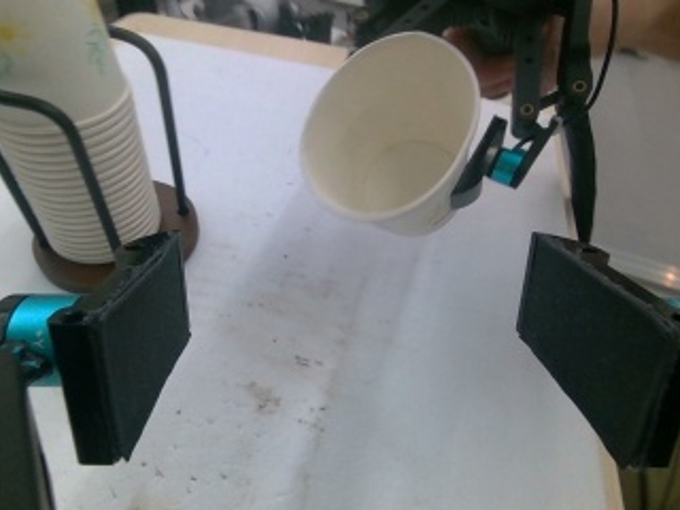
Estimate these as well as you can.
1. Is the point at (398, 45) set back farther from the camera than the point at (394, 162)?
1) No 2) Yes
1) No
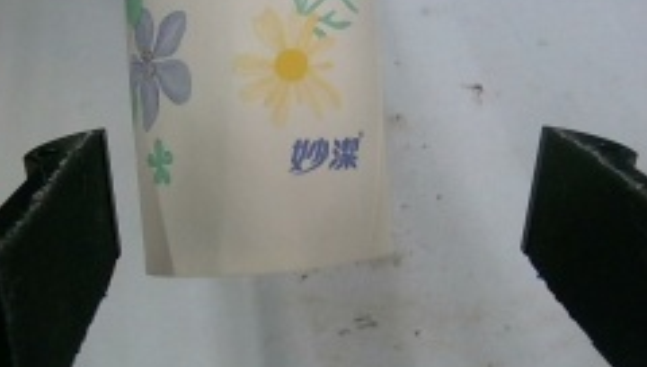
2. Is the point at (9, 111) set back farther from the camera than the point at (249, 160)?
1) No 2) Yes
2) Yes
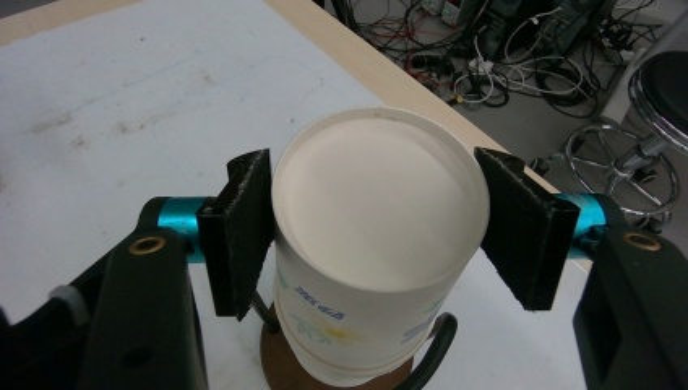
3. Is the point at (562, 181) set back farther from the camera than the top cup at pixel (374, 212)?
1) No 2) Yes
2) Yes
